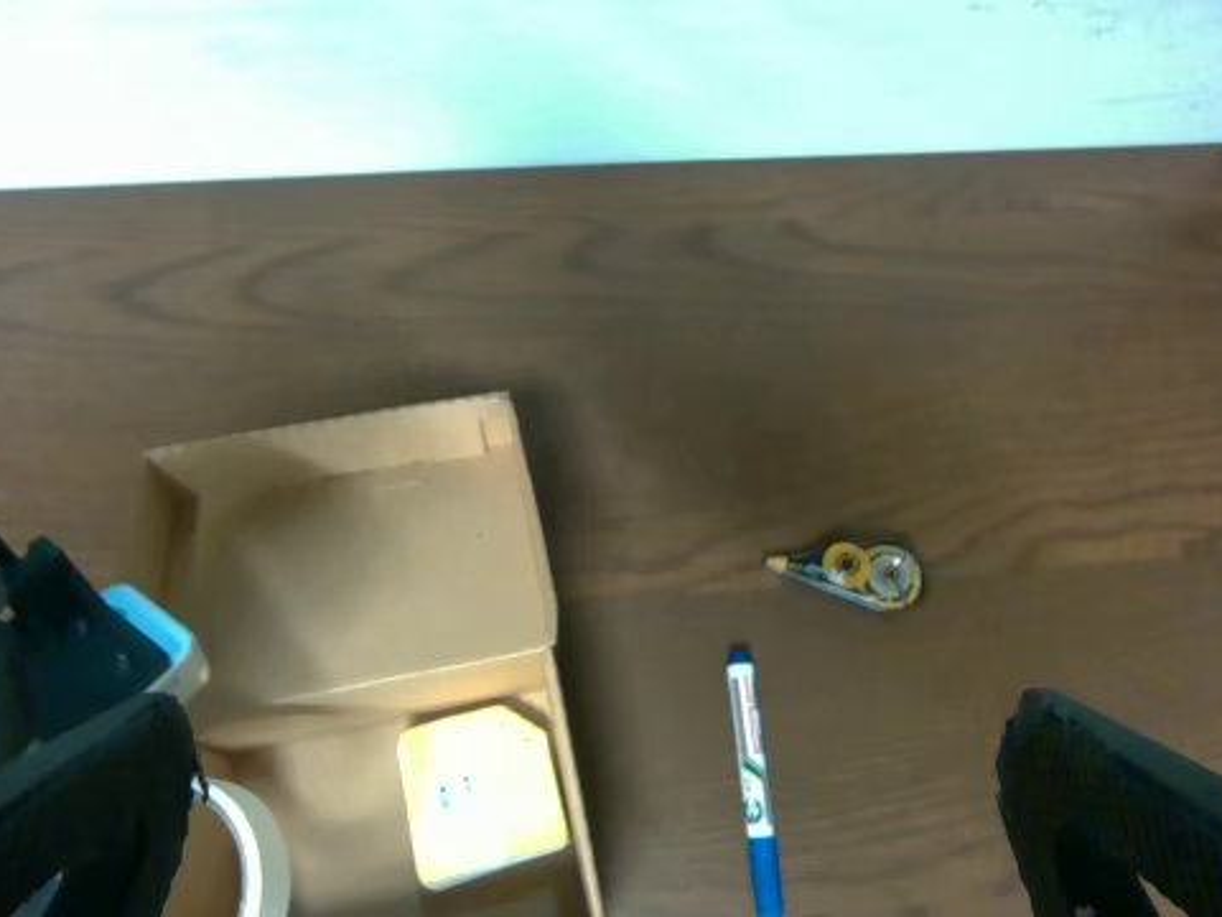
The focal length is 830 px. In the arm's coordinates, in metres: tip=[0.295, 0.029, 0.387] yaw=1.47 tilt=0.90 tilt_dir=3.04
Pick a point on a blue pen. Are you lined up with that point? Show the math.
Blue pen: pixel (742, 671)
Where the gripper would land, going straight down: (585, 846)
Error right in the image ≈ 0.090 m
Error up in the image ≈ 0.095 m
Image right, in the arm's axes = (cos(yaw), sin(yaw)) = (cos(1.47), sin(1.47)) = (0.101, 0.995)
Image up, in the arm's axes = (-sin(yaw), cos(yaw)) = (-0.995, 0.101)
Move = error right × image right + error up × image up = 0.090 × (0.101, 0.995) + 0.095 × (-0.995, 0.101) = (-0.085, 0.099) m
Goal = tip + move = (0.295, 0.029) + (-0.085, 0.099) = (0.210, 0.128) m
Length of the move = √((-0.085)² + 0.099²) = 0.130 m
Lined up (within 0.02 m)? 0.130 ≥ 0.02, so no
